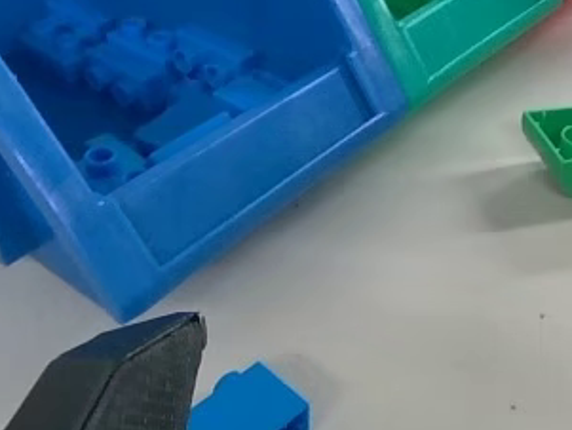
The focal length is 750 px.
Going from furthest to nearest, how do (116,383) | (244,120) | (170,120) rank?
(170,120) > (244,120) > (116,383)

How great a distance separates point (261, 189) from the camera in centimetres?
21.1

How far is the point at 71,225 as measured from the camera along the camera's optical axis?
0.602 ft

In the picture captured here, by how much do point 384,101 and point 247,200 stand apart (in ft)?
0.198

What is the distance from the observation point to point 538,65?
1.043ft

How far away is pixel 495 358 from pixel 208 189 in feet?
0.295

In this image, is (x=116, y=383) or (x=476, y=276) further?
(x=476, y=276)

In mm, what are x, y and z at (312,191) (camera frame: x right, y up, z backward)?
(10, 8, -260)

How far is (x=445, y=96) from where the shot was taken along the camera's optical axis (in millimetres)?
301

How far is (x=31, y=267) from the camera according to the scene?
0.241m

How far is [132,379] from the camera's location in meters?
0.080

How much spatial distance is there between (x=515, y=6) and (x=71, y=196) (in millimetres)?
192

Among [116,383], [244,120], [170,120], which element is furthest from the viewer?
[170,120]

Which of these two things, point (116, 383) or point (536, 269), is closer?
point (116, 383)

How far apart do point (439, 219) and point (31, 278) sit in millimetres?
128

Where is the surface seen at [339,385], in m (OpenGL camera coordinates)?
(0.014, -0.045, -0.196)

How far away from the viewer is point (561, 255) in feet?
0.755

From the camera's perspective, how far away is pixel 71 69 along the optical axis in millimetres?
297

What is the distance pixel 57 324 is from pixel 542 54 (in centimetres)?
22.9

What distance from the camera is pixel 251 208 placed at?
0.207m

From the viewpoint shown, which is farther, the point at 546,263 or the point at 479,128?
the point at 479,128

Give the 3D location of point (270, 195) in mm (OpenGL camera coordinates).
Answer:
(-4, 5, -211)
